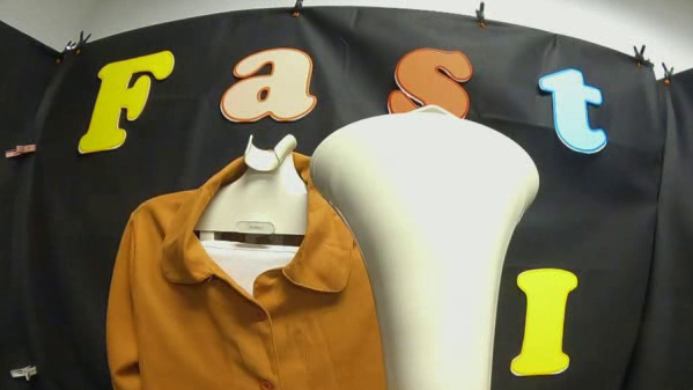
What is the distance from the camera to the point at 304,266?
0.387m

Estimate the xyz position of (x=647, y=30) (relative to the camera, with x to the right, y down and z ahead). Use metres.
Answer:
(0.978, -0.756, 0.918)

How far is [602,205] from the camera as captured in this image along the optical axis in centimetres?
79.0

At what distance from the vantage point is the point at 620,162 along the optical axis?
0.795 meters

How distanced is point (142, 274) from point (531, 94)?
3.040 feet

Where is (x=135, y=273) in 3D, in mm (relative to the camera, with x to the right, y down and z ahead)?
(-280, 98, 429)

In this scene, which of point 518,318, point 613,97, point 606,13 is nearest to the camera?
point 518,318

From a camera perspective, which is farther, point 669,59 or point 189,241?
point 669,59

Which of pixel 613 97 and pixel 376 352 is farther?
pixel 613 97

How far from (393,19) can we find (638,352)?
1252mm

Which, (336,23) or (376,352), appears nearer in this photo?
(376,352)

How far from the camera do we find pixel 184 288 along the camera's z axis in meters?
0.414

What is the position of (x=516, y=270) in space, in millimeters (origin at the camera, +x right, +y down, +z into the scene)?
(383, 191, 780)

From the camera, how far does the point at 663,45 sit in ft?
2.922

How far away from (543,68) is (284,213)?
83.2 cm

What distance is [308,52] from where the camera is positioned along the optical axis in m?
0.935

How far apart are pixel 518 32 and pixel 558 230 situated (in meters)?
0.651

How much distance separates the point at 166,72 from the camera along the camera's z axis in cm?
95.7

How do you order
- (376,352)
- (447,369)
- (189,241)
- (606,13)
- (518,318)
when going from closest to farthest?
(447,369), (376,352), (189,241), (518,318), (606,13)

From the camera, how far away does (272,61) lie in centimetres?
93.5

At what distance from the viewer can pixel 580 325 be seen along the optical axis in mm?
741

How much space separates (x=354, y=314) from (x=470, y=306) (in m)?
0.304

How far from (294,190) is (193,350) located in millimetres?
250
